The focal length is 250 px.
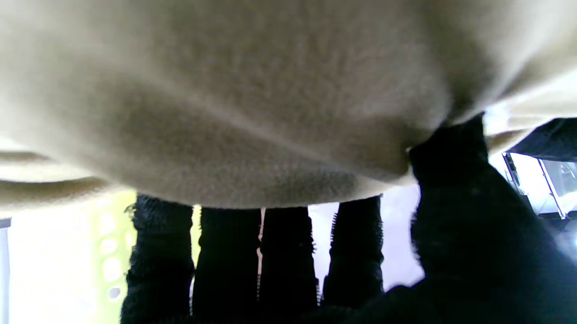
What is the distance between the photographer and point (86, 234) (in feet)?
0.618

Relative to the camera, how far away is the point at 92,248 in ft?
0.611

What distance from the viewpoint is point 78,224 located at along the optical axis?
189 mm

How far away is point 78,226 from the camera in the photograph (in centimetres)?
18.9

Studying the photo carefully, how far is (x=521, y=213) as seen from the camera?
5.6cm

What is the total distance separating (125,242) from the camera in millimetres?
193

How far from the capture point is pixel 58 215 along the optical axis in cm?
18.8
